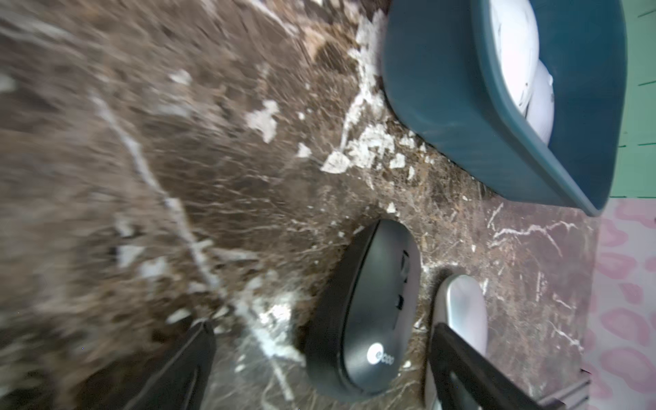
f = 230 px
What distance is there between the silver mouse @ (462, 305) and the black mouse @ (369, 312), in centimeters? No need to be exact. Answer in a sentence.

The real-world distance between the silver mouse @ (462, 305) and the black mouse @ (369, 312) is approximately 11 centimeters.

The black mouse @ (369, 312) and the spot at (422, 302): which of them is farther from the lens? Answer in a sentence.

Between the black mouse @ (369, 312) and the spot at (422, 302), the more distant from the lens is the spot at (422, 302).

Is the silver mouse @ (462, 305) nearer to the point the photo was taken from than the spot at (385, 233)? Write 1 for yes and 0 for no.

0

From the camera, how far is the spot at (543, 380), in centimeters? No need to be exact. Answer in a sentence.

The spot at (543, 380) is at a depth of 33 centimeters.

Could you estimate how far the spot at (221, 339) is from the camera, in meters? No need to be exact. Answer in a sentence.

The spot at (221, 339) is at a depth of 0.11 meters.

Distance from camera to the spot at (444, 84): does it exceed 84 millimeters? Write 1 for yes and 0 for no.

1

